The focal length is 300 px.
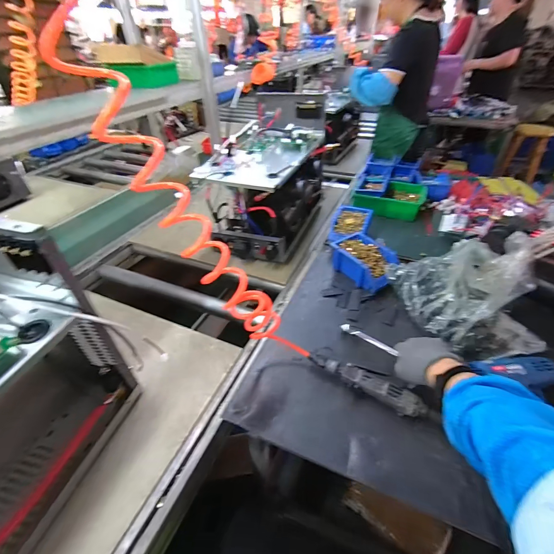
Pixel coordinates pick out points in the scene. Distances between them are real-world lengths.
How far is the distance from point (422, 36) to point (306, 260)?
110.8 centimetres

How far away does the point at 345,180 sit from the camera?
1397 mm

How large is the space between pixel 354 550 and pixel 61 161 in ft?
7.348

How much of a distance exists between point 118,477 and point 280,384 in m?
0.312

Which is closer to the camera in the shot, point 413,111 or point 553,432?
point 553,432

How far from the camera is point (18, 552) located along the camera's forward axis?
0.409 metres

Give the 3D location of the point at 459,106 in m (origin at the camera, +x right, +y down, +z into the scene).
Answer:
(1.321, -1.229, 2.171)

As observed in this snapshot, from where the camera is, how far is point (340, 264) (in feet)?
2.788

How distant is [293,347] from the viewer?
0.642 metres

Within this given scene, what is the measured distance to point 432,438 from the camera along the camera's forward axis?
0.526 metres

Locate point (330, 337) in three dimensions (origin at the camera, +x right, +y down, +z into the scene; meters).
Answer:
(0.125, 0.140, 0.700)

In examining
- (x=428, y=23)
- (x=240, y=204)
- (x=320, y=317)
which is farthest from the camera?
(x=428, y=23)

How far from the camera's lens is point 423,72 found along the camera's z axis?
1.340 metres

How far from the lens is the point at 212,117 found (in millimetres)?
1355

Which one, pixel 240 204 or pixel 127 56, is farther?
pixel 127 56

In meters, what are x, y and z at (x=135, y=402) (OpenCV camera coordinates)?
(-0.277, 0.245, 0.587)

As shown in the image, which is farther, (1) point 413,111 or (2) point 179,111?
(2) point 179,111

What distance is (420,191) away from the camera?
110.2 centimetres

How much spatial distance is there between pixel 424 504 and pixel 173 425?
0.429 meters

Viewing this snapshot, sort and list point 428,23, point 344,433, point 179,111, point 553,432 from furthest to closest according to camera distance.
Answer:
point 179,111
point 428,23
point 344,433
point 553,432

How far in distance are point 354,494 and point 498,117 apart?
2.440m

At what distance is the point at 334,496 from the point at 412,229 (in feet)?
3.105

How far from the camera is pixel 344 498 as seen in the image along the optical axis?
100.0 cm
